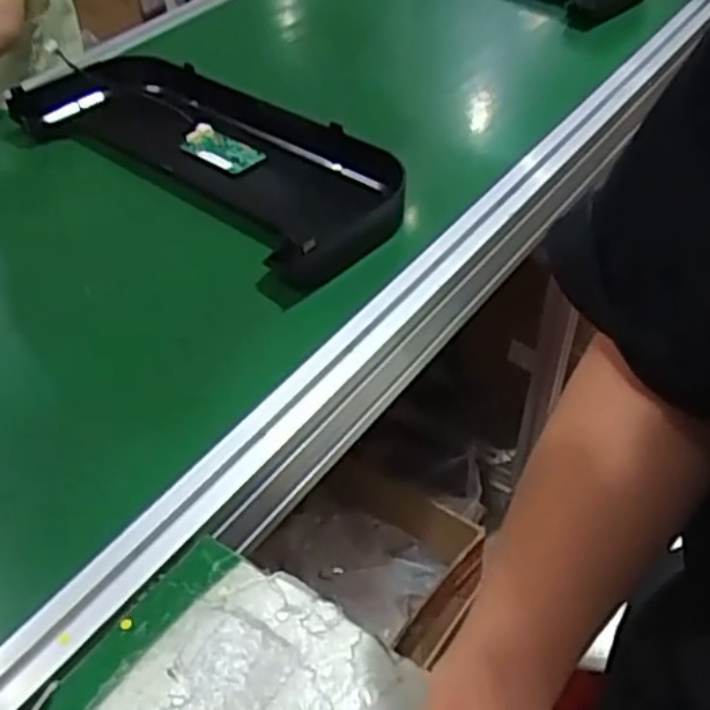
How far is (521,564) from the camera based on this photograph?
332 millimetres

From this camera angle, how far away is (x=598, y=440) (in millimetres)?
346

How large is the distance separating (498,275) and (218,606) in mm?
457

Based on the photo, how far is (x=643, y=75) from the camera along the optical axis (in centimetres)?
99.3

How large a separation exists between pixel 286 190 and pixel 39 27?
47.7 cm

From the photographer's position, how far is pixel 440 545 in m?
1.192

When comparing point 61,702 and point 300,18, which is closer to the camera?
point 61,702

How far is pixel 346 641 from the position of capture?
1.489 feet

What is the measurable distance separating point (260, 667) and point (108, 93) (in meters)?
0.760

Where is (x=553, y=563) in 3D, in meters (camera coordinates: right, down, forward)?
(0.083, 0.088, 0.332)

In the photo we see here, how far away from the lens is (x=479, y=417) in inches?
59.22

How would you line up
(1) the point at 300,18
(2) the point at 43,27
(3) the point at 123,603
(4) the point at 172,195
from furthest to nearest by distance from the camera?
(1) the point at 300,18 → (2) the point at 43,27 → (4) the point at 172,195 → (3) the point at 123,603

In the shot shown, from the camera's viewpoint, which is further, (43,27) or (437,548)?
(437,548)

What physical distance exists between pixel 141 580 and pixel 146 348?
286mm

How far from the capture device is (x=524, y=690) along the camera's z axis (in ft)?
1.022

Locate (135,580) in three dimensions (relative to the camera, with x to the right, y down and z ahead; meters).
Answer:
(-0.140, 0.145, 0.493)

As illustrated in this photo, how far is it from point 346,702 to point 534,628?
150 mm

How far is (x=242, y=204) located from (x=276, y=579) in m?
0.422

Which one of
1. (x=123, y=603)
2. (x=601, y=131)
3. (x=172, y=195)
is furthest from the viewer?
(x=601, y=131)

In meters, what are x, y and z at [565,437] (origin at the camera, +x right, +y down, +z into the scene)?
(0.093, 0.037, 0.352)

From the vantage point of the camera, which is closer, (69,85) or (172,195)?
(172,195)

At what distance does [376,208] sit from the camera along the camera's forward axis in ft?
2.425

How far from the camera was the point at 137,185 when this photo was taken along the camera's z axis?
0.828m
